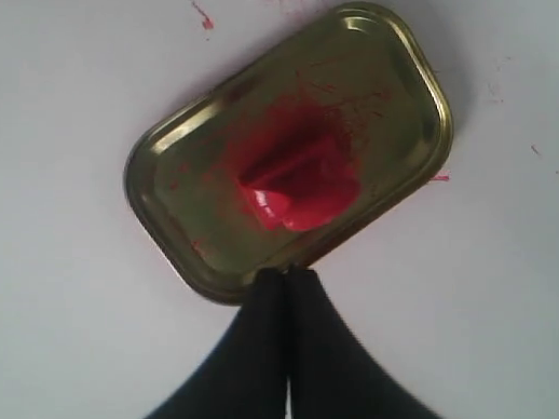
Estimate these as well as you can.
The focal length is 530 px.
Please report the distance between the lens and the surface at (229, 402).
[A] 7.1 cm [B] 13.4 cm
[A] 7.1 cm

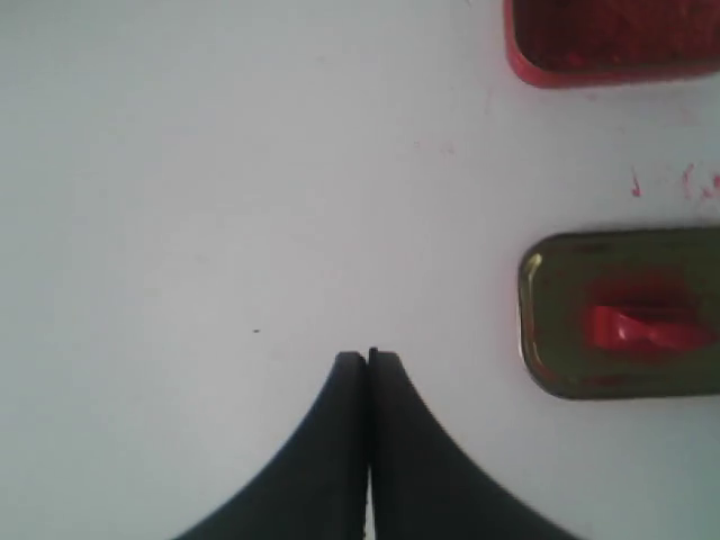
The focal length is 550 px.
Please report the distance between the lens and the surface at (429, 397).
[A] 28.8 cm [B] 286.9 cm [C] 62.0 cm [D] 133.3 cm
[A] 28.8 cm

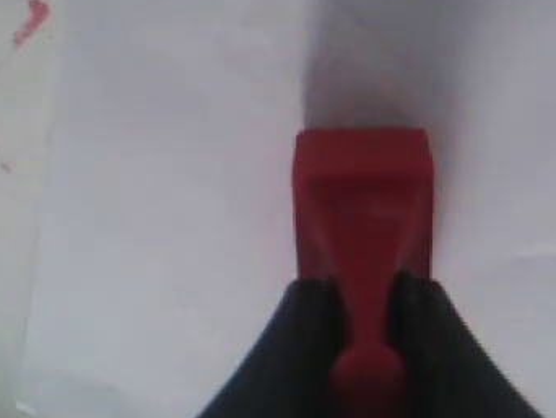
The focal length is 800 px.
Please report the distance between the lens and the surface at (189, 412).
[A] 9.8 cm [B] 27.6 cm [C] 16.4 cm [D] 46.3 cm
[C] 16.4 cm

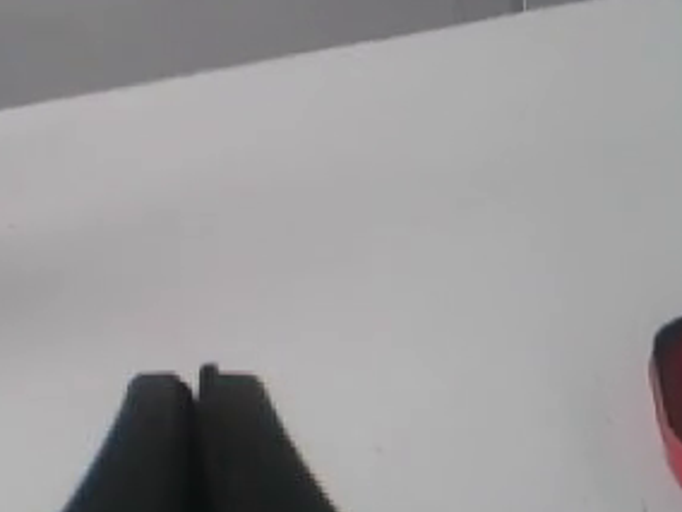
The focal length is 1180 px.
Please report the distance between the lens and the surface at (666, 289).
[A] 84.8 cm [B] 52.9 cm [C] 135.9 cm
[B] 52.9 cm

